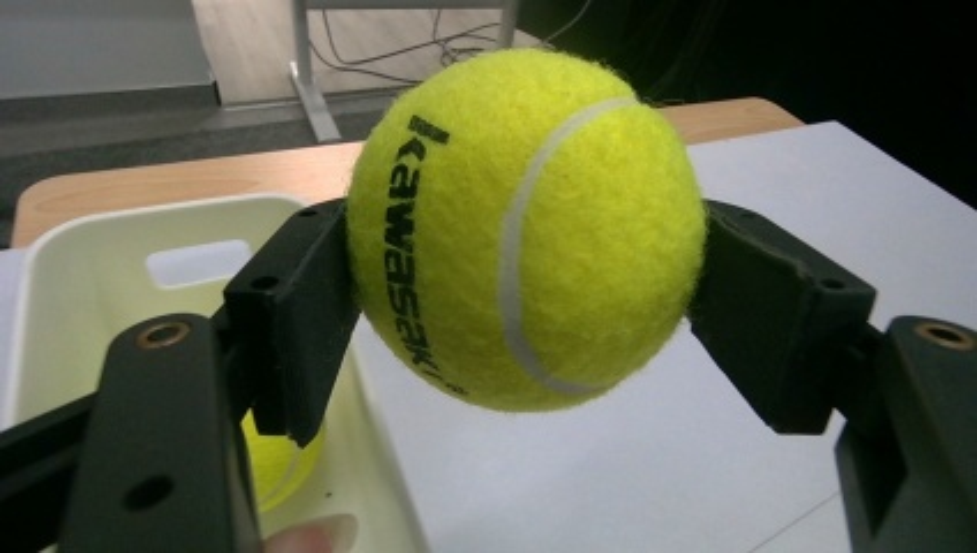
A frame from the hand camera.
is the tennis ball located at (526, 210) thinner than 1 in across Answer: no
